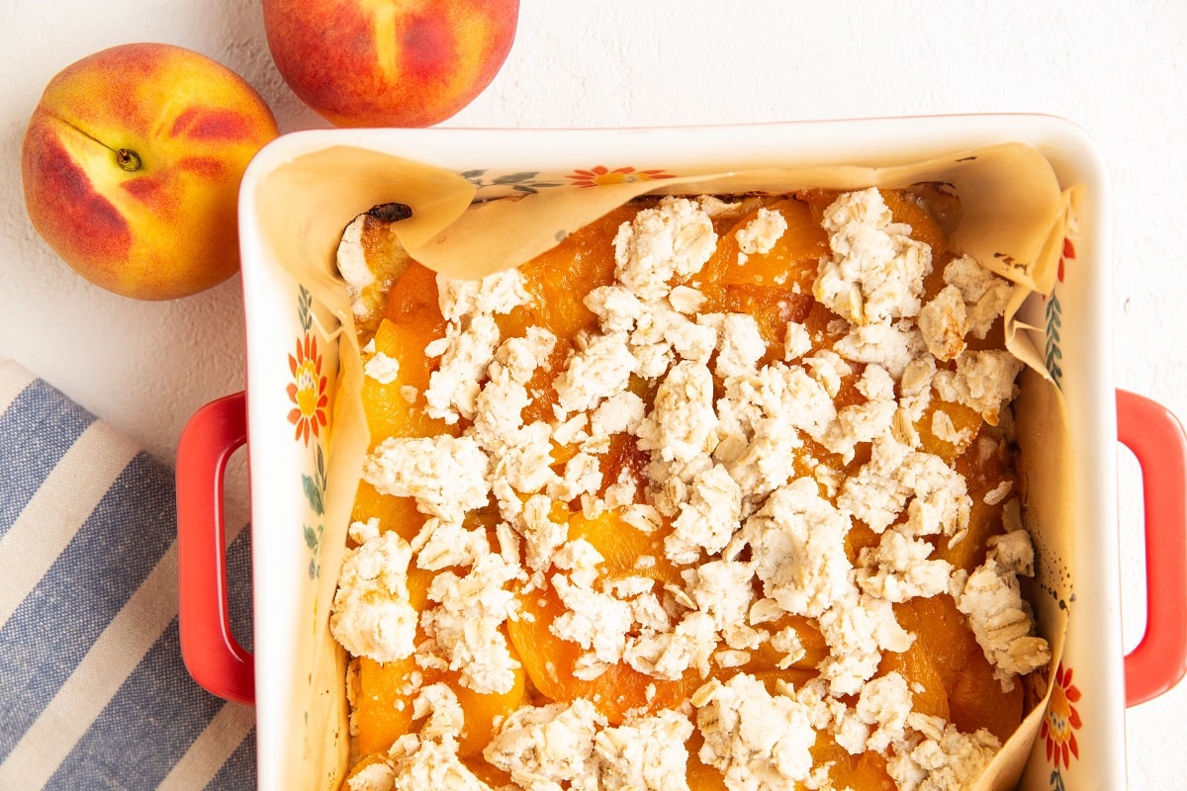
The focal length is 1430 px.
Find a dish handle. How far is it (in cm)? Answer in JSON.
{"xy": [208, 549], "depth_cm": 39.1}
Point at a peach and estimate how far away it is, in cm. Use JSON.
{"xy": [142, 167], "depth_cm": 39.6}
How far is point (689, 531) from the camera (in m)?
0.382
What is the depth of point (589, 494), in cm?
39.2
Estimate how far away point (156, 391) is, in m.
0.444
